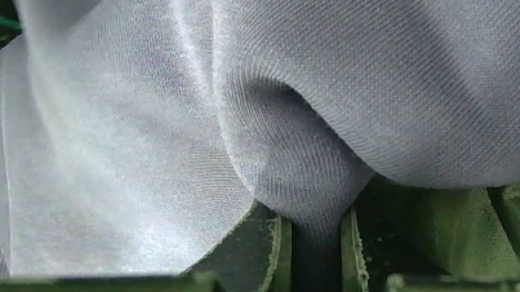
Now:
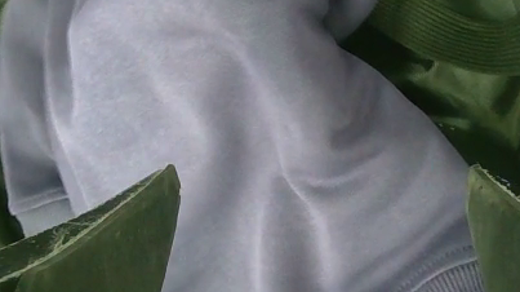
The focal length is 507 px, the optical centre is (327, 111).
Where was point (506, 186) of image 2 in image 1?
on the gripper
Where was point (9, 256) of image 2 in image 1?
on the gripper
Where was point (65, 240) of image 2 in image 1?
on the gripper
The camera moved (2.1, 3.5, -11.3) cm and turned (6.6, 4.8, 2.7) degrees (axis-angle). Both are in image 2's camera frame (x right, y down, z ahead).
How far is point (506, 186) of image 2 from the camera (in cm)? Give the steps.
Match in image 1: it moves with the camera, so can't triangulate
Depth by eye ≈ 12.4 cm
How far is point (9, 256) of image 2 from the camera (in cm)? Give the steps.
Match in image 1: it moves with the camera, so can't triangulate
Depth by eye ≈ 8.7 cm
